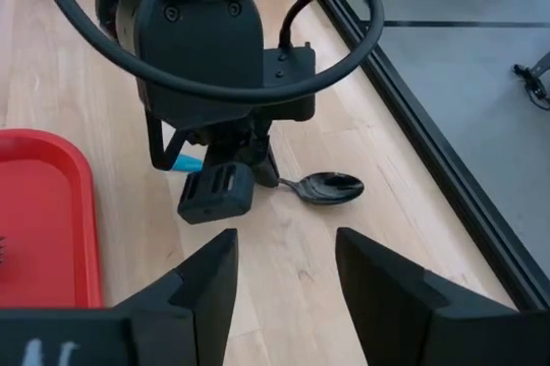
Query: In normalised coordinates running from -1 at the right edge to +1 at the left edge, is the tray at x=9, y=176's horizontal coordinate positive or negative?
Result: positive
Query: Which way should the tray at x=9, y=176 slide to get farther from the centre of the photo, right or left?
Result: left
